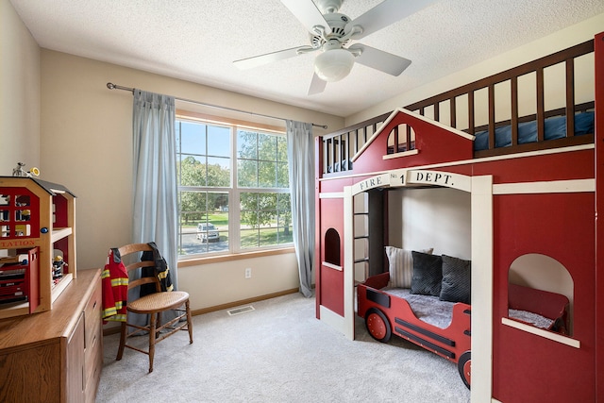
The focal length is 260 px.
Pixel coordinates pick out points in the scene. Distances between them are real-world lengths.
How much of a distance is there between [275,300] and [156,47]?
3.03m

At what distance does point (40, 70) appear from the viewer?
2273 millimetres

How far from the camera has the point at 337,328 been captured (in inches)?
103

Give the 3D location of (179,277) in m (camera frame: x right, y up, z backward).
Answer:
(-1.37, -0.85, -2.91)

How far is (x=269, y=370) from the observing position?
2.01 m

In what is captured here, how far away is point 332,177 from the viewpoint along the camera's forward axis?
8.99 feet

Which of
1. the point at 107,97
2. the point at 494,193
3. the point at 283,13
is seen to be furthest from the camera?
the point at 107,97

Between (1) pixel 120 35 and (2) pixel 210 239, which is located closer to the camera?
(1) pixel 120 35

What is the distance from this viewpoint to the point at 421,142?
193cm

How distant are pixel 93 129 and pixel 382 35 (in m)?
2.77

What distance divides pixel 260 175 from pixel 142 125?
4.76 ft

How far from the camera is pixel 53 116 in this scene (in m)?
2.33

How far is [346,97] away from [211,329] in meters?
3.21

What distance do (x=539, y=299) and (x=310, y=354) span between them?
6.32ft

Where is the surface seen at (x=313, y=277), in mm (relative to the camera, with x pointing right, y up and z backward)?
(174, -1112, -3818)

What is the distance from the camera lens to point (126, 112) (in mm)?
2617

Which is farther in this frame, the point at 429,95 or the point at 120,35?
the point at 429,95

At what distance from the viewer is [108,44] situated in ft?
7.35

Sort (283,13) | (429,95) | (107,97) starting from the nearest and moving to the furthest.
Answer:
(283,13), (107,97), (429,95)

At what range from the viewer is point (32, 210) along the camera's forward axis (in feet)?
4.15

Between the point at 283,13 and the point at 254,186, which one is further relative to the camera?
the point at 254,186

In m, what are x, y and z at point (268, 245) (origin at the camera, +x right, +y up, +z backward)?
(-0.46, -0.61, -3.59)

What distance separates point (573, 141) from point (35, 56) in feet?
12.4
